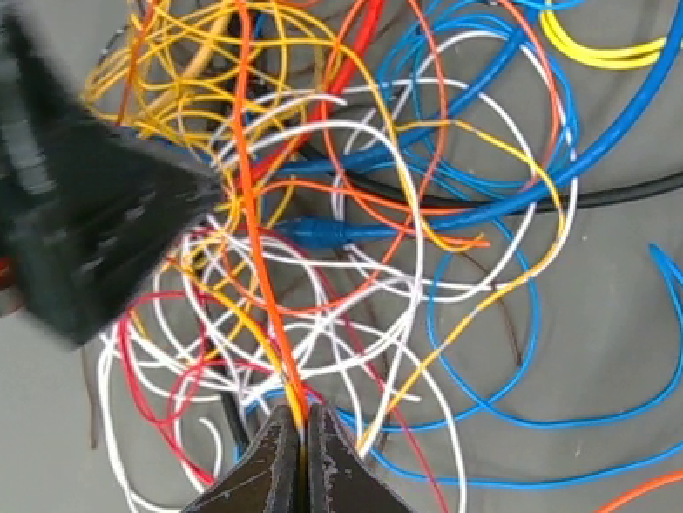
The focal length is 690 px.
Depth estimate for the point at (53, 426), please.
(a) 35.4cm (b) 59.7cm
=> (a) 35.4cm
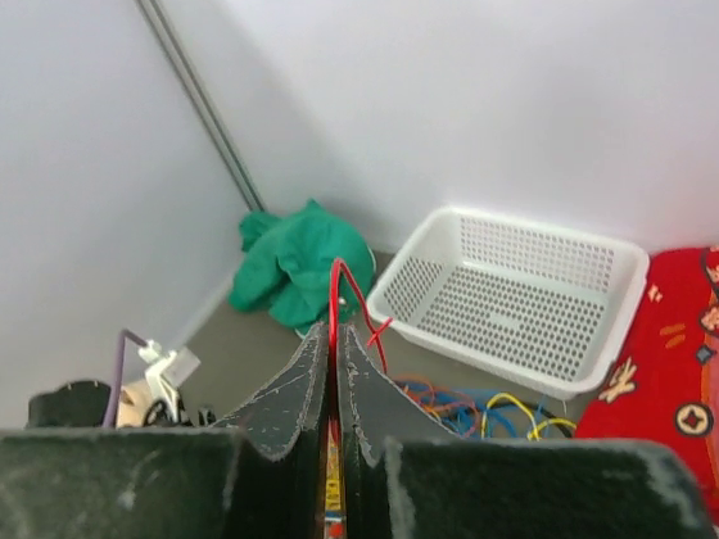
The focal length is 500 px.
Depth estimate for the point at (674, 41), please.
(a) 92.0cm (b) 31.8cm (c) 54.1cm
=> (c) 54.1cm
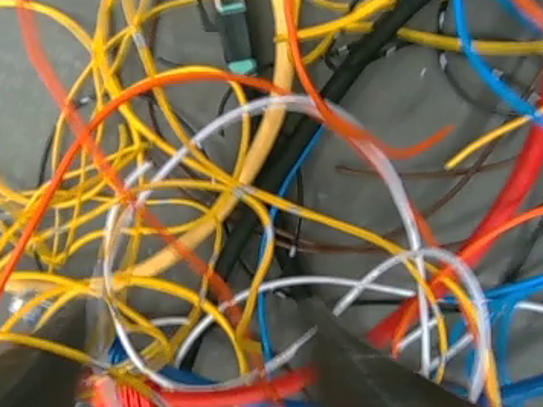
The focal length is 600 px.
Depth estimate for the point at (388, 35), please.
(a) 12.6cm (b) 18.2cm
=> (b) 18.2cm
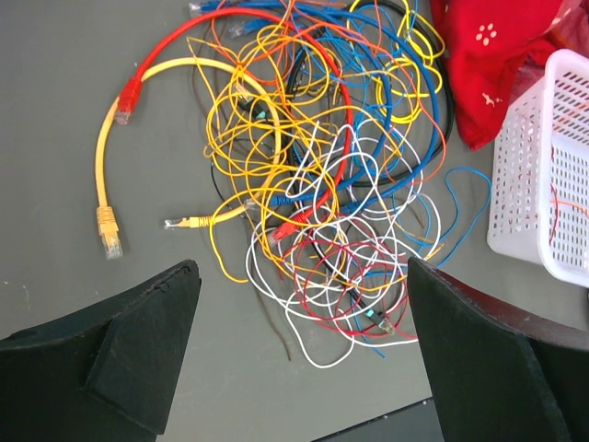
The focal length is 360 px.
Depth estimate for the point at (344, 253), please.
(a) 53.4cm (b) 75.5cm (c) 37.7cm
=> (c) 37.7cm
